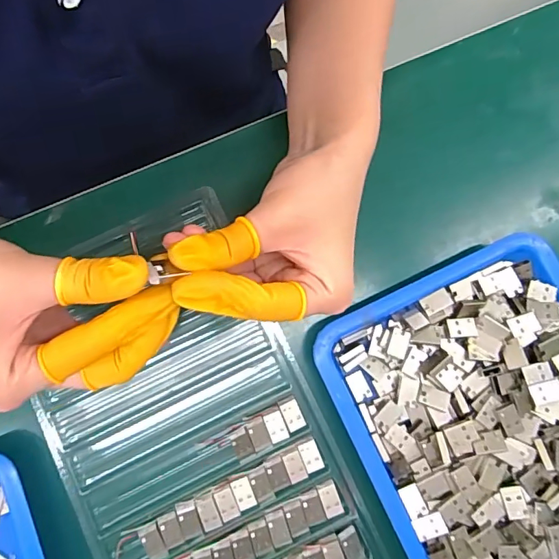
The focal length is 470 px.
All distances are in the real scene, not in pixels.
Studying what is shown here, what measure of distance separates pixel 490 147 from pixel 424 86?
6.6 centimetres

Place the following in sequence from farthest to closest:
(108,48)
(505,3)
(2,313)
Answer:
(505,3)
(108,48)
(2,313)

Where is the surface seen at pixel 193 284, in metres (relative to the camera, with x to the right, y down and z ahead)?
(-0.037, 0.001, 0.194)

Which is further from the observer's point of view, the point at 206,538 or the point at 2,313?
the point at 206,538

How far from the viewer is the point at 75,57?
0.213 m

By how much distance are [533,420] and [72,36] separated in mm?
338

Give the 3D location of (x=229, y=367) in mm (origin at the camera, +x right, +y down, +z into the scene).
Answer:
(-35, 57, 320)

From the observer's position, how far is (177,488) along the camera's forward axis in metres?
0.306

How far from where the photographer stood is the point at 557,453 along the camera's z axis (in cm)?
30.8

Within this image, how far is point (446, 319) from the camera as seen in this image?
315 millimetres

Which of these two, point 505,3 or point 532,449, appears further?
point 505,3

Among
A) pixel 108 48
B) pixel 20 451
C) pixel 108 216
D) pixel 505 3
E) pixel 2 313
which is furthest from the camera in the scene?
pixel 505 3

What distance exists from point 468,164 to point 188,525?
0.310 m

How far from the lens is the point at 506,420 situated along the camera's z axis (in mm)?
309

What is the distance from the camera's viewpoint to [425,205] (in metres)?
0.350

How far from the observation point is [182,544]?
30.3cm

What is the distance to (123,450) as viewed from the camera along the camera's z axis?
30.6 cm

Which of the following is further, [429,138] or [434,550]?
[429,138]

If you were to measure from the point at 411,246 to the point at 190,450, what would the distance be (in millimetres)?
207

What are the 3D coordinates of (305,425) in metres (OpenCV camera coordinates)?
(0.015, 0.092, 0.317)

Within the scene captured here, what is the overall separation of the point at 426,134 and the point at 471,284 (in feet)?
0.382

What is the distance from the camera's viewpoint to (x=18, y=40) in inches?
7.60
